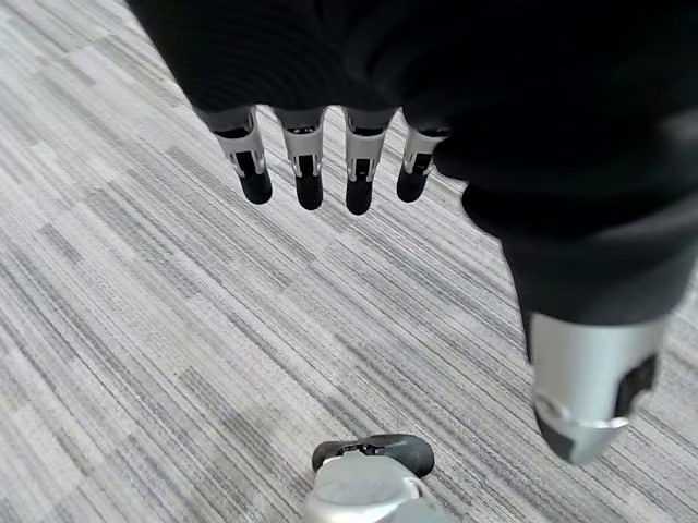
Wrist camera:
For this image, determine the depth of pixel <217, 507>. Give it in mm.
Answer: around 508 mm
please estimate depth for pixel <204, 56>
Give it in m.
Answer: around 0.060 m
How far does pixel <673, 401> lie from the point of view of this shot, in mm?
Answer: around 588 mm
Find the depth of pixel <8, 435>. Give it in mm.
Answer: around 536 mm
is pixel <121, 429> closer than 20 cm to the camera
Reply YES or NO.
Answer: NO
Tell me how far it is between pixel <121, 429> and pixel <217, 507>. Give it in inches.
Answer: around 7.8 in
